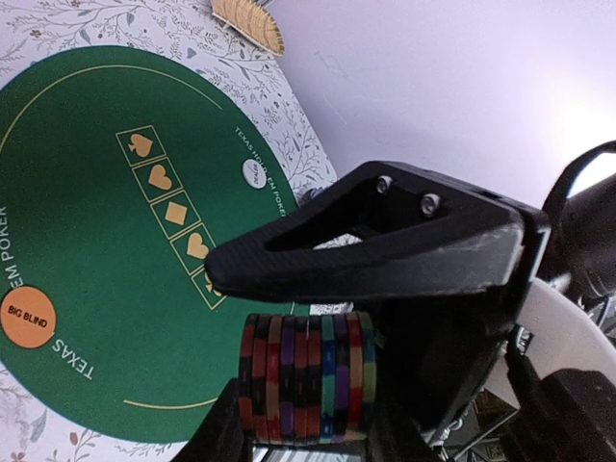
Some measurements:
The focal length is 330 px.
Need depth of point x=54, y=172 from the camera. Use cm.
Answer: 24.3 cm.
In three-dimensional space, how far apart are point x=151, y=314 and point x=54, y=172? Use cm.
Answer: 16.6 cm.
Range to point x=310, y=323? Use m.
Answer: 0.087 m.
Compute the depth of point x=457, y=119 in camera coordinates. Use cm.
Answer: 62.7 cm.
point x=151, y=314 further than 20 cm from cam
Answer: Yes.
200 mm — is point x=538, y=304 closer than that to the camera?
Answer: Yes.
